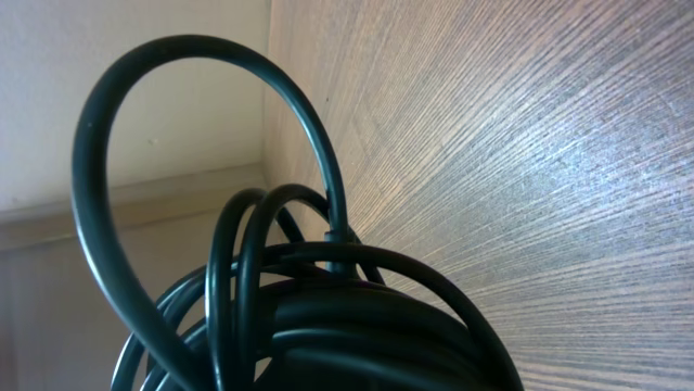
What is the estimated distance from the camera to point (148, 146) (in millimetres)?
753

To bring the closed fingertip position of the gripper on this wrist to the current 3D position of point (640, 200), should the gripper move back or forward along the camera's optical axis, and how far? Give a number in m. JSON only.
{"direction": "forward", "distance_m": 0.032}

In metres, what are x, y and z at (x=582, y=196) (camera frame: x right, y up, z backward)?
(0.101, 0.000, -0.147)

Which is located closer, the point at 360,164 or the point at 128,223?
the point at 360,164

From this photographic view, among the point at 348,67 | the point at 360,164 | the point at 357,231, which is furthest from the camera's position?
the point at 357,231

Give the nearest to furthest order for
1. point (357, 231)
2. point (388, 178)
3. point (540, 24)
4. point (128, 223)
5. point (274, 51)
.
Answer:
point (540, 24) → point (388, 178) → point (357, 231) → point (274, 51) → point (128, 223)

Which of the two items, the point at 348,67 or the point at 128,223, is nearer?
the point at 348,67

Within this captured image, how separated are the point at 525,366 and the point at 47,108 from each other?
2.465 feet

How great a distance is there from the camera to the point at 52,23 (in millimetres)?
462

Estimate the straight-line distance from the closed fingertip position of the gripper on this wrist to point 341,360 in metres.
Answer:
0.01

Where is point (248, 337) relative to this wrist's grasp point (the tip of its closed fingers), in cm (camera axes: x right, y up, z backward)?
(-2.1, 0.3, 1.6)

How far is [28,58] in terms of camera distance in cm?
49.5

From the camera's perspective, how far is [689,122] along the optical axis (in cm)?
11.0

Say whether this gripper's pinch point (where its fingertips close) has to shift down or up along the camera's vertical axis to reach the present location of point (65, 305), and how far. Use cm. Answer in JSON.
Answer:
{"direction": "down", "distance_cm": 20.8}

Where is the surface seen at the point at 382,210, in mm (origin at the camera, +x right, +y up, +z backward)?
(36, -14, -329)

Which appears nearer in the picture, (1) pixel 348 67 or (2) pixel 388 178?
(2) pixel 388 178

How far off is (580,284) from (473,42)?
0.422 feet

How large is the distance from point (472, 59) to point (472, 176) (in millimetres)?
65

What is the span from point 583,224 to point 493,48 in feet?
0.30

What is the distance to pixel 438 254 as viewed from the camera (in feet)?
0.84

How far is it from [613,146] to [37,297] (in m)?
1.02

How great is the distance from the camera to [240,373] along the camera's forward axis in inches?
2.92

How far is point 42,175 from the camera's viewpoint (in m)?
0.72

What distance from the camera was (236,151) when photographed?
2.854 feet

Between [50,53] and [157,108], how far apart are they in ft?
0.60

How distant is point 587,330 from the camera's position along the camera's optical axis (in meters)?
0.16

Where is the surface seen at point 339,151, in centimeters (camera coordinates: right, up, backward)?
(-0.4, 4.8, -39.4)
